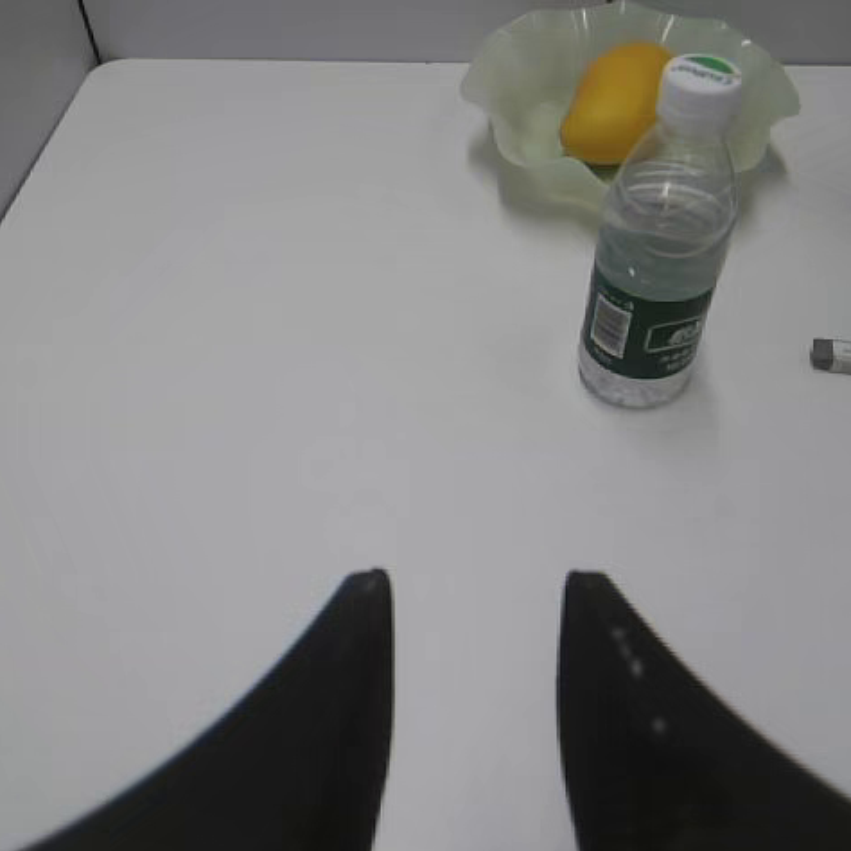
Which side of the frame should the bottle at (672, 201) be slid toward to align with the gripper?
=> left
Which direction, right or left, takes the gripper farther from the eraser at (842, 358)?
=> left
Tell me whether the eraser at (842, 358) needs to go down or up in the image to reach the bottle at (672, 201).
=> up
